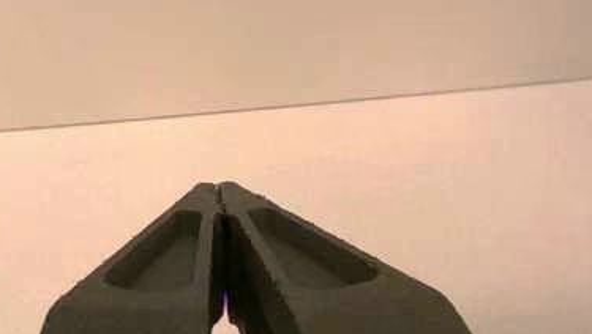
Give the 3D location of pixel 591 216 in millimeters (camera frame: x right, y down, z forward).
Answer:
(266, 43, 694)

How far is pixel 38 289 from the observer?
1.821 ft

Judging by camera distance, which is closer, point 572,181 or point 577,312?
point 577,312

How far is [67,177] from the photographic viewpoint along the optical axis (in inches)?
25.46

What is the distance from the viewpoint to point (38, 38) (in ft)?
2.044

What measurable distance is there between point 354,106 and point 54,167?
0.332m

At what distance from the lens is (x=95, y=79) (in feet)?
2.204

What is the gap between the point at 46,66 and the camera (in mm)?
647

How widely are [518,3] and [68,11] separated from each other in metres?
0.468

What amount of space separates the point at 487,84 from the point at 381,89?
0.127m

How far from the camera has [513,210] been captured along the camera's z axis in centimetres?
68.9

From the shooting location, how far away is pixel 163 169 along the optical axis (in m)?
0.669

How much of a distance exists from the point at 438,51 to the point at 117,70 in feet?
1.137

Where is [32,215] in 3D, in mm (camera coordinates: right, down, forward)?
(-243, 46, 608)

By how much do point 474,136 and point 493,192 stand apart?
0.266 ft

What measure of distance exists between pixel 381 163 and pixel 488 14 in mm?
200

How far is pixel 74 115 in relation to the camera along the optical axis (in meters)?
0.695

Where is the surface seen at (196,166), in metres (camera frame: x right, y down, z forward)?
(-0.100, -0.001, 0.680)

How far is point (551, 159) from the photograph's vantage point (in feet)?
2.445
